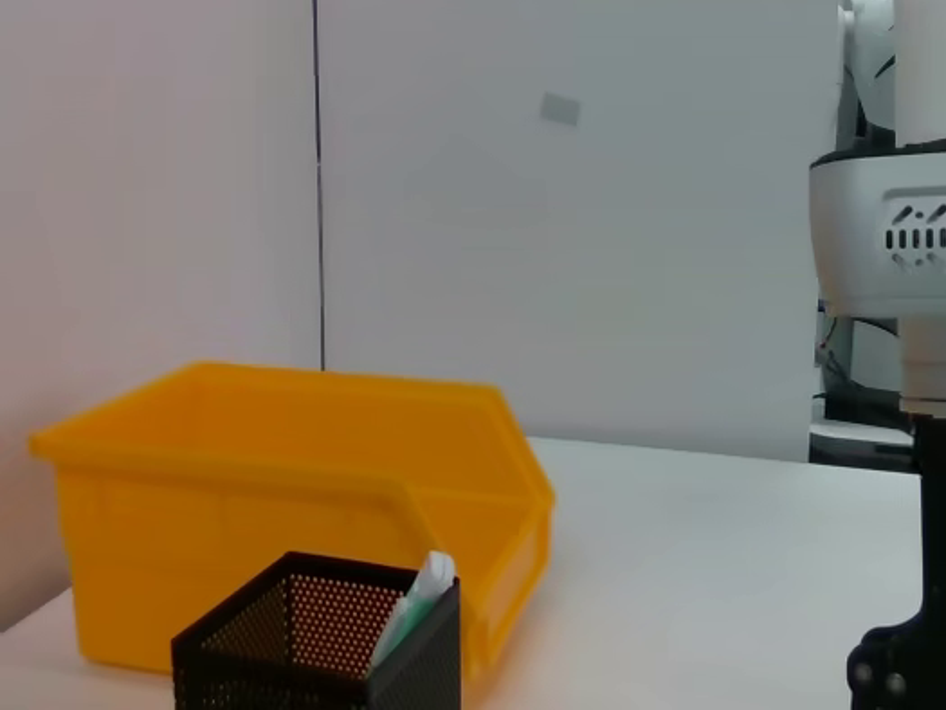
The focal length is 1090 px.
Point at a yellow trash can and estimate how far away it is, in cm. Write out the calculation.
Pixel: (222, 467)
Opposite edges: (62, 515), (548, 526)
Span in pixels = sqrt((548 - 62)^2 + (526 - 515)^2) = 486 px
Actual span: about 23.4 cm
Depth = focal length * actual span / span in pixels = 1090 * 23.4 / 486 = 52.5 cm
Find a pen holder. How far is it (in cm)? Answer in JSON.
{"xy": [291, 642], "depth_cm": 41.7}
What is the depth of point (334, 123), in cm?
86.8
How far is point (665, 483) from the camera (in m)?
0.78
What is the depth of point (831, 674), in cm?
53.9
